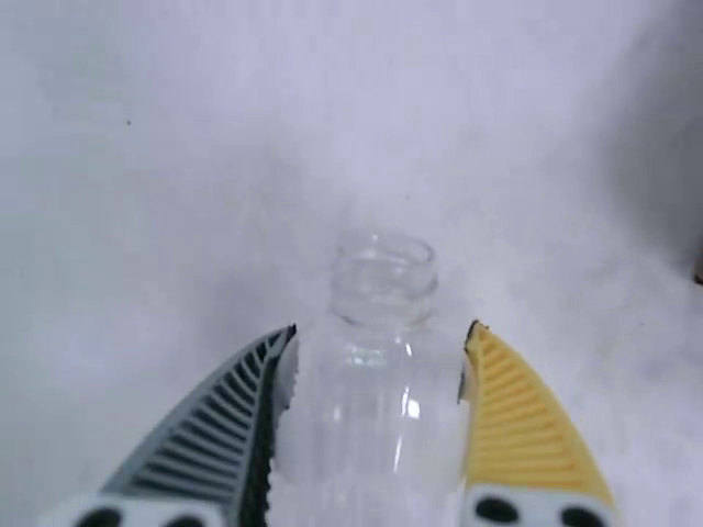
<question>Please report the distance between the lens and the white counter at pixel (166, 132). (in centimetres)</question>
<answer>14.6cm</answer>
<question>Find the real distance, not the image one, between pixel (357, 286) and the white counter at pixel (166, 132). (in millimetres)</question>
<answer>73mm</answer>
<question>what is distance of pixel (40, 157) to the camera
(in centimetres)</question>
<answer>14.7cm</answer>
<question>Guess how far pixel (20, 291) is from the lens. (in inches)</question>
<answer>5.9in</answer>
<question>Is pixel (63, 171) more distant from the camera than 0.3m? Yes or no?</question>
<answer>no</answer>
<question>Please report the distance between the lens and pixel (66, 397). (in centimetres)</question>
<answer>15.0cm</answer>
